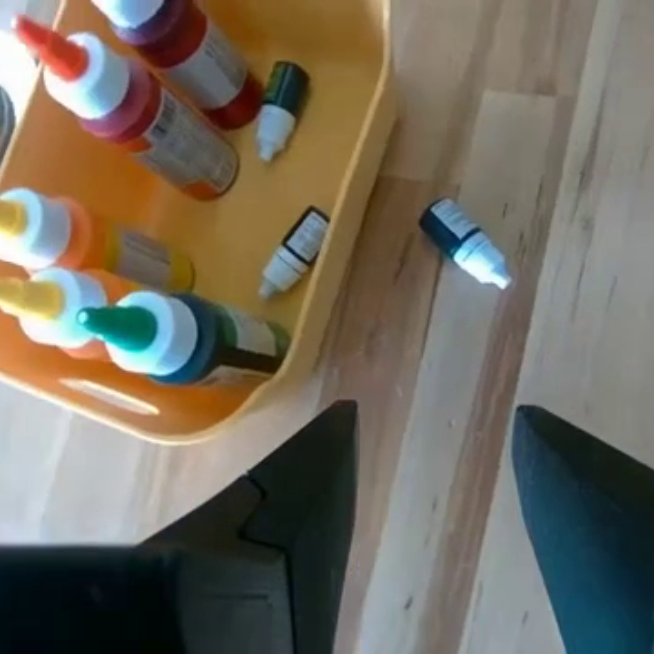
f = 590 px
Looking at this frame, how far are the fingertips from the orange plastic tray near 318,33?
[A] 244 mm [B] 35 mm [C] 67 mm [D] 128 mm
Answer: [A] 244 mm
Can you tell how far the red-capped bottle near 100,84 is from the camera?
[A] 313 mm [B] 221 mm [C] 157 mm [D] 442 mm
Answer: [B] 221 mm
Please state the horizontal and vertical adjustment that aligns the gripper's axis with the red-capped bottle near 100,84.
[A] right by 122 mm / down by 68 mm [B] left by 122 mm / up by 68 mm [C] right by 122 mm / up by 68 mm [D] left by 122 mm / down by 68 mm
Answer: [B] left by 122 mm / up by 68 mm
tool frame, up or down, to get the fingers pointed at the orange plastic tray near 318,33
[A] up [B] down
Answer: [A] up
